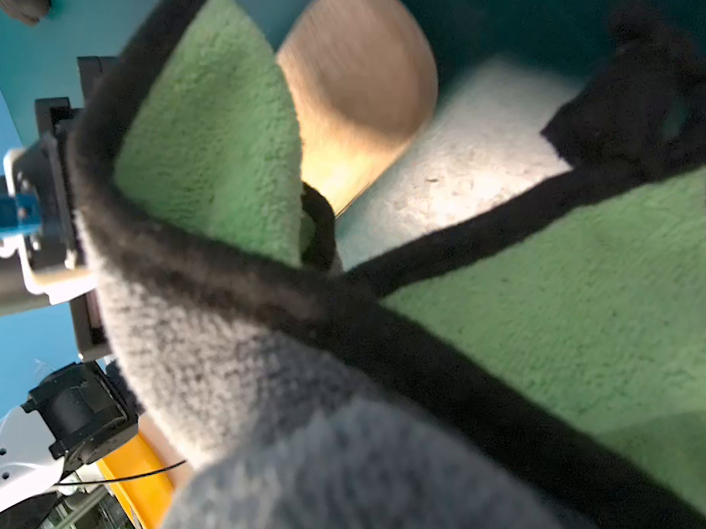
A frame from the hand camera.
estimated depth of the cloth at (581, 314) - 99 millimetres
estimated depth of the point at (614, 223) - 107 millimetres
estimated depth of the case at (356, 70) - 160 millimetres
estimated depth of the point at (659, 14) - 133 millimetres
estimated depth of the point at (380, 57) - 159 millimetres
